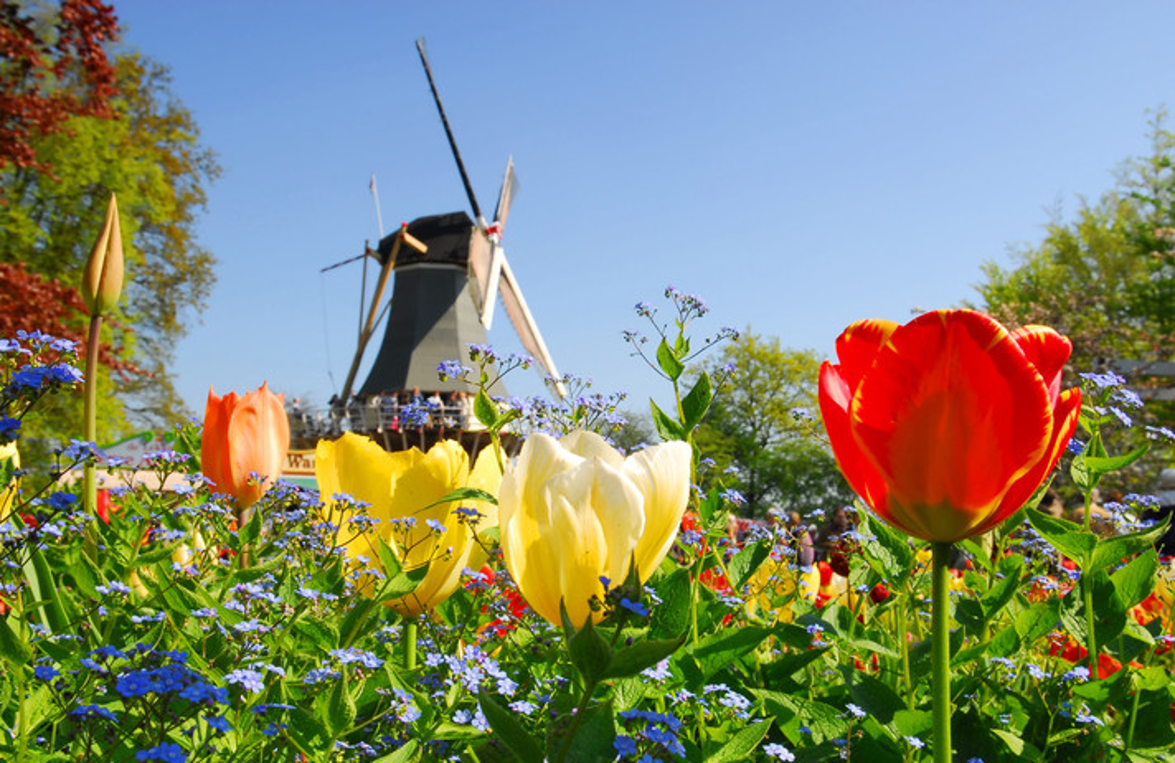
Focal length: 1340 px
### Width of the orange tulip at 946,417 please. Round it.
It's about 7 cm across.

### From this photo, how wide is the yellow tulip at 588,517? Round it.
Maybe 6 cm.

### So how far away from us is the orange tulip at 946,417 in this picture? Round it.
Close to 43 cm.

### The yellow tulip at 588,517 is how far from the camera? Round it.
The depth is 44 cm.

